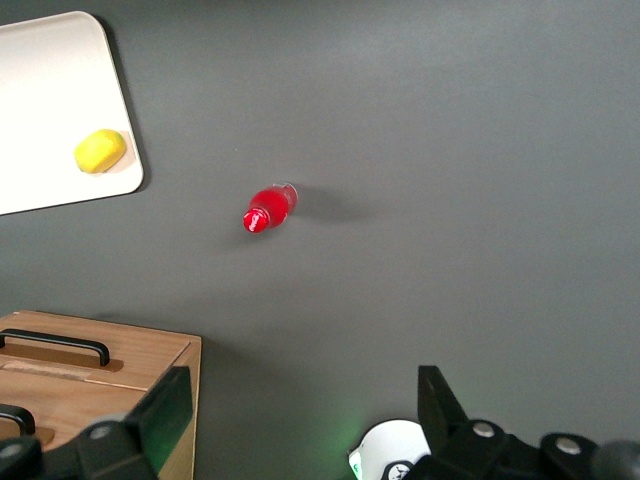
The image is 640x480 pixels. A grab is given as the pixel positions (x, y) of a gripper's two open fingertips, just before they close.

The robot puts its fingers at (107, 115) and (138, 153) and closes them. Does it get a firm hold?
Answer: No

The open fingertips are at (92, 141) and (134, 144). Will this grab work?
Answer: No

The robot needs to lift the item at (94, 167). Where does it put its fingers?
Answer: [[87, 133], [119, 170]]

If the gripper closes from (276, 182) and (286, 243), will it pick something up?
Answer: No

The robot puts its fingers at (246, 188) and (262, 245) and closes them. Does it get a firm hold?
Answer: Yes

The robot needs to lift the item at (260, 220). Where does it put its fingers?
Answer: [[256, 185], [267, 246]]

